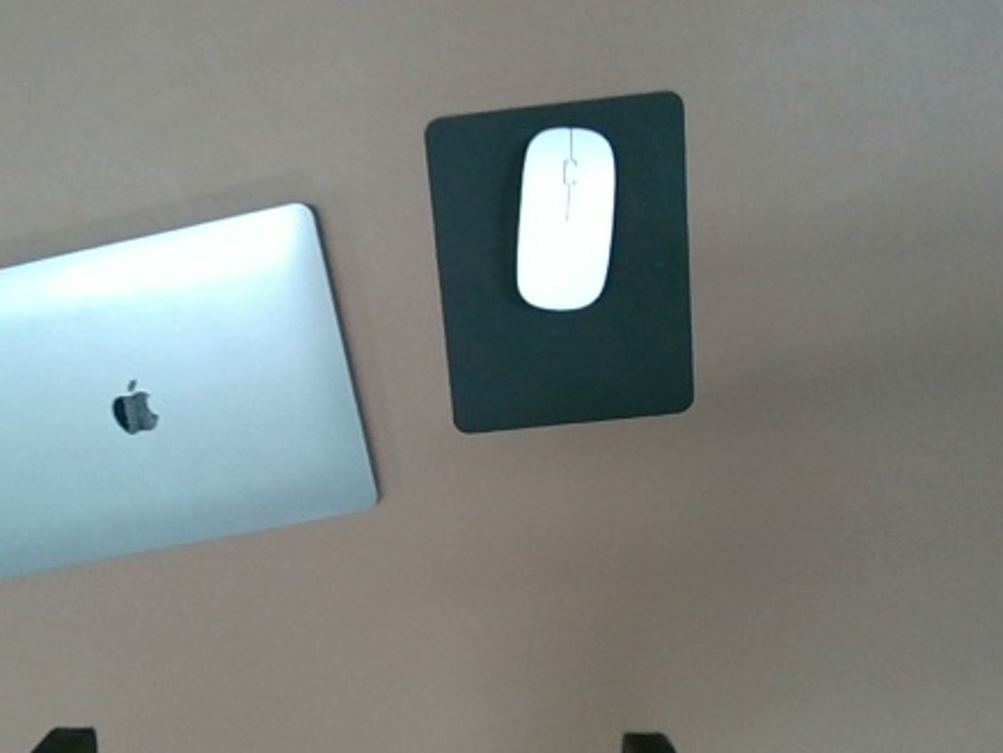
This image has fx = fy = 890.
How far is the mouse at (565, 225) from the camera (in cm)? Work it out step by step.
True size ~ 11.4 cm
Endpoints: (559, 311), (572, 126)
Size in pixels = sqrt((572 - 559)**2 + (311 - 126)**2) = 185 px
Distance = focal length * true size / size in pixels = 890 * 11.4 / 185 = 54.8 cm
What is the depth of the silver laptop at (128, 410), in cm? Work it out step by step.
True size ~ 20.9 cm
Endpoints: (93, 250), (159, 545)
Size in pixels = sqrt((159 - 93)**2 + (545 - 250)**2) = 302 px
Distance = focal length * true size / size in pixels = 890 * 20.9 / 302 = 61.6 cm
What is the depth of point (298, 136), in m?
0.570
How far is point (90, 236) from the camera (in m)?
0.590
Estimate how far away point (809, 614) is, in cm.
64.8
